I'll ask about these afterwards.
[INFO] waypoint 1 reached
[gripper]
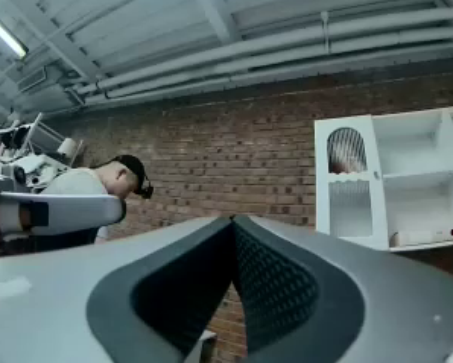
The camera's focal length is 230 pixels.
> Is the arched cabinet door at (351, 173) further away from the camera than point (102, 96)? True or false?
false
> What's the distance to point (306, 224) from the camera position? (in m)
1.33
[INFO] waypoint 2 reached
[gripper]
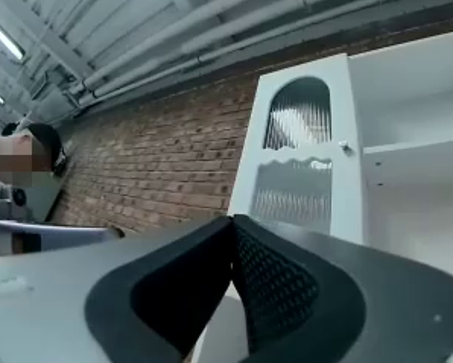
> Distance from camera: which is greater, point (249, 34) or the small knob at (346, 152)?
point (249, 34)
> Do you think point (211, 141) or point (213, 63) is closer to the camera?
point (211, 141)
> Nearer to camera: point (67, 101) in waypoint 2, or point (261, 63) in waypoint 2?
point (261, 63) in waypoint 2
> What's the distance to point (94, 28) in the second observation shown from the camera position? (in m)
1.85
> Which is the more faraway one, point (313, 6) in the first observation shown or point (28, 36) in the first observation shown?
point (28, 36) in the first observation shown
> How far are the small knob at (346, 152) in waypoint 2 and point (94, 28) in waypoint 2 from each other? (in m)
2.62
